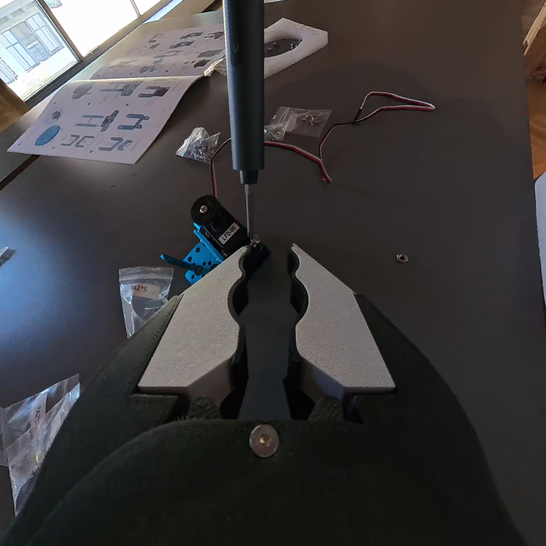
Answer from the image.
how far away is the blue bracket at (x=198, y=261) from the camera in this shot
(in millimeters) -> 196
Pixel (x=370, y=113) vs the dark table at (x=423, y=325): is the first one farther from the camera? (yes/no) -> Yes.
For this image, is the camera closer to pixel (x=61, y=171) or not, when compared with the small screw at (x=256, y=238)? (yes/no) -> No.
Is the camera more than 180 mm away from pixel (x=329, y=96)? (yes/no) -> Yes.
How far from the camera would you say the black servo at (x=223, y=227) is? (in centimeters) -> 15.7
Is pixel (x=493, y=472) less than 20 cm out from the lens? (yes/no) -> Yes.
